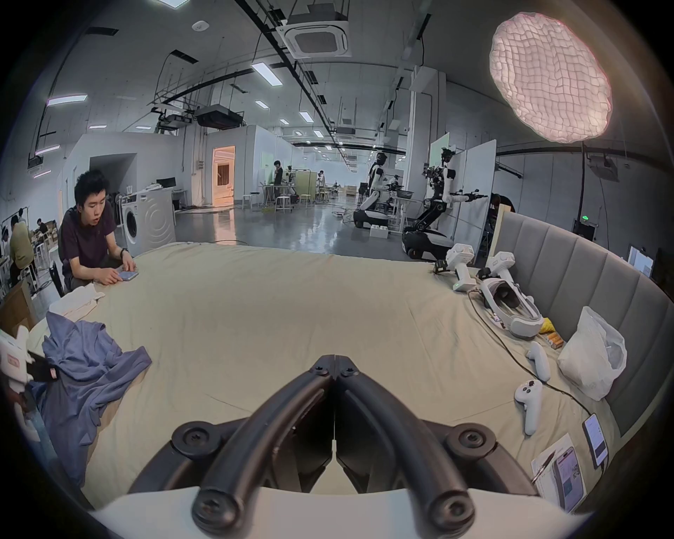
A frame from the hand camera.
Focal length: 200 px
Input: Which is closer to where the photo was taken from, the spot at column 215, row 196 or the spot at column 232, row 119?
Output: spot at column 232, row 119
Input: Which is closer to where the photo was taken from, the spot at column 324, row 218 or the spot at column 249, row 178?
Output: spot at column 324, row 218
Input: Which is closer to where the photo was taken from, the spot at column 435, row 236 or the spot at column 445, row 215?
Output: spot at column 435, row 236
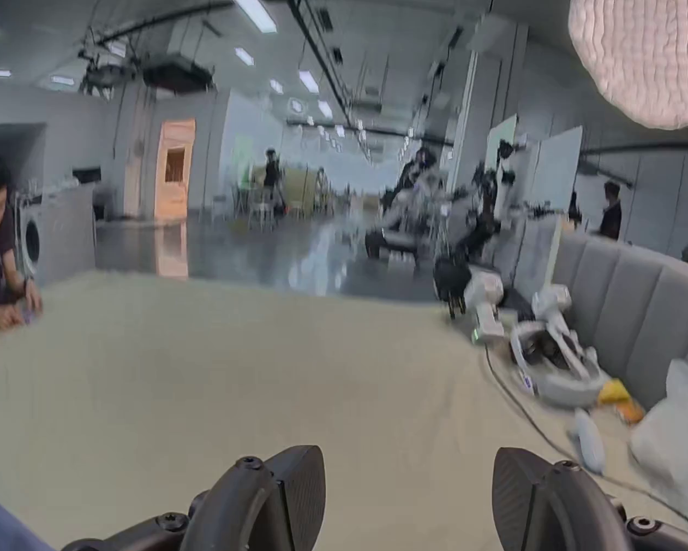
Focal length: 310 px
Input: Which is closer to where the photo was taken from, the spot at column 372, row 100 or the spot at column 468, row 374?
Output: spot at column 468, row 374
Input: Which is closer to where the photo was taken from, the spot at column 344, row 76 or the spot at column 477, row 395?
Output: spot at column 477, row 395
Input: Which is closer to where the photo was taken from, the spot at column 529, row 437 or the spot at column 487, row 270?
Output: spot at column 529, row 437
